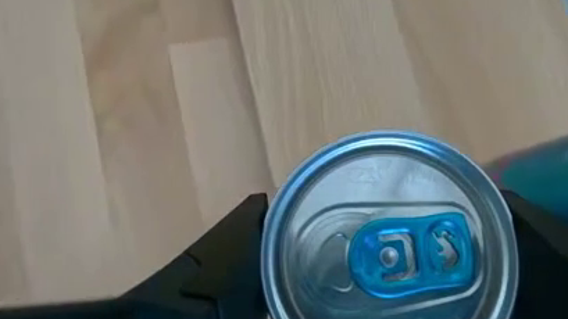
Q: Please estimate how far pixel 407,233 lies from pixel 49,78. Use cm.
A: approximately 24.8 centimeters
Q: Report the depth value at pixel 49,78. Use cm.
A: approximately 27.0 centimeters
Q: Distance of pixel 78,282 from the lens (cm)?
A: approximately 25.2 centimeters
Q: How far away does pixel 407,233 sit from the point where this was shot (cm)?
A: approximately 8.8 centimeters
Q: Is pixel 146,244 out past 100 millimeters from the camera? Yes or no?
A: yes
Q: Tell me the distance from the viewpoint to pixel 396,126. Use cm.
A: approximately 23.2 centimeters
